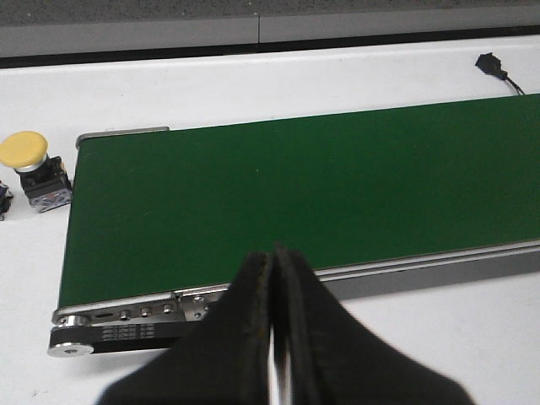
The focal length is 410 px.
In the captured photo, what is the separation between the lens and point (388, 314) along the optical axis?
0.351 metres

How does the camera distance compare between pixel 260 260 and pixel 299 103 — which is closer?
pixel 260 260

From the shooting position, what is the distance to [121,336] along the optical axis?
0.276 metres

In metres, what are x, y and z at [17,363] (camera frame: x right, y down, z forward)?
(-0.195, 0.138, 0.320)

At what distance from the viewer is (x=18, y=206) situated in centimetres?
39.8

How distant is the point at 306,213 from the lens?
32.5 cm

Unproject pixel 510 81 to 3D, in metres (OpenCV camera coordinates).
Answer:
(0.300, -0.128, 0.522)

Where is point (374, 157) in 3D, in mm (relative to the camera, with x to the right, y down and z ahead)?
(90, -23, 360)

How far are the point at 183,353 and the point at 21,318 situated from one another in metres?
0.340

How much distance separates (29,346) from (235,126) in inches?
9.61

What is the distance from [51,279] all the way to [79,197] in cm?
8.7

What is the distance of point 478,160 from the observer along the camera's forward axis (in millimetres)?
361

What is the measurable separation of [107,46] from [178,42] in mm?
86

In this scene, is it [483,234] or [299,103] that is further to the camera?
[299,103]

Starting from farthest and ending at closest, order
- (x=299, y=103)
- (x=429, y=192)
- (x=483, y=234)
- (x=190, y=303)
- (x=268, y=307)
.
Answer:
(x=299, y=103)
(x=429, y=192)
(x=483, y=234)
(x=190, y=303)
(x=268, y=307)

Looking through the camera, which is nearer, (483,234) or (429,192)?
(483,234)

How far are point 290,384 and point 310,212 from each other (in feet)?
0.804

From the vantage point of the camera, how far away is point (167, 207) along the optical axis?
32.5cm

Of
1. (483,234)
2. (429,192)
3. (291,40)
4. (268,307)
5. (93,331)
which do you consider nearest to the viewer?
(268,307)

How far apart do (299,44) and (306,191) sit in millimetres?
287

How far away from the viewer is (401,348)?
33.6 centimetres

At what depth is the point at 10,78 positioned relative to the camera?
497 mm

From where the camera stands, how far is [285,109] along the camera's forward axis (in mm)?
487
